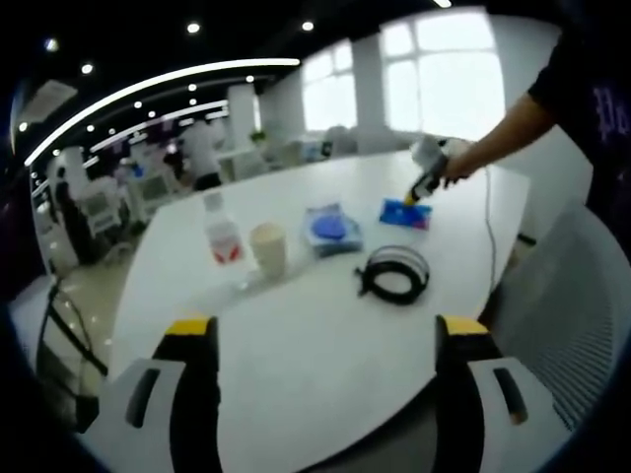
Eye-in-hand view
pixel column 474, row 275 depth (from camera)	31.8 cm
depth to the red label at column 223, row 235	29.2 cm
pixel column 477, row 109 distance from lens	156.7 cm
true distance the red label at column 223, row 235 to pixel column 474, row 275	44.8 cm
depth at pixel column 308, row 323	27.7 cm
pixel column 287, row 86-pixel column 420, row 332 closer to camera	pixel column 420, row 332
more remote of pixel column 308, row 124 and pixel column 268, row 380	pixel column 308, row 124
